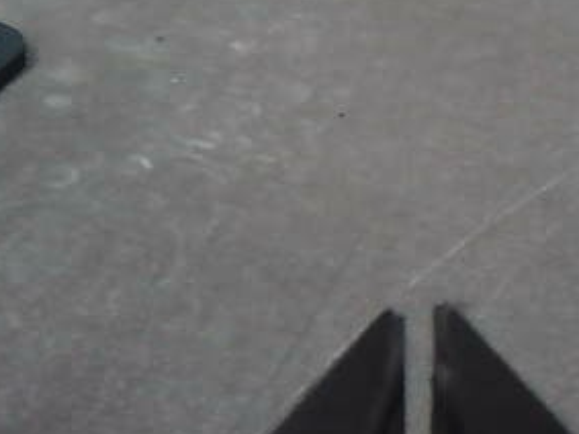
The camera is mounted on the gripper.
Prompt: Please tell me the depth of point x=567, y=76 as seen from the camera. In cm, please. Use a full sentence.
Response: Point x=567, y=76 appears at a camera distance of 48 cm.

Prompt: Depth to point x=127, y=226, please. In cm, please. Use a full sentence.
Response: Point x=127, y=226 sits 35 cm from the camera.

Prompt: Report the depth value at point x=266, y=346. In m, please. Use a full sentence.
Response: The range from the camera to point x=266, y=346 is 0.31 m.

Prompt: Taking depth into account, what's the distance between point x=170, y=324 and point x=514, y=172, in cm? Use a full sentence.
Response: The direct distance between point x=170, y=324 and point x=514, y=172 works out to 17 cm.

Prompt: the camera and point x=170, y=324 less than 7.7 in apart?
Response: No.

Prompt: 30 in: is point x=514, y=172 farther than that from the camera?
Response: No.

